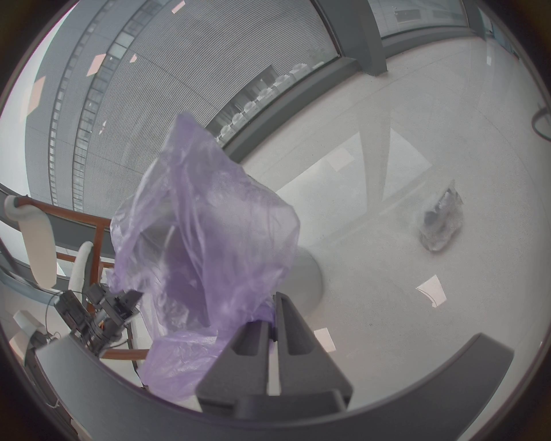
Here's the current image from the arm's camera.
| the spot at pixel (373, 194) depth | 10.3 inches |
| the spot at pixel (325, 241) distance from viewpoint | 11.7 inches |
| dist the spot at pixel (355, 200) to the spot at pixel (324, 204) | 2.6 inches |
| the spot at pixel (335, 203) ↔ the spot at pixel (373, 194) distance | 3.2 inches |
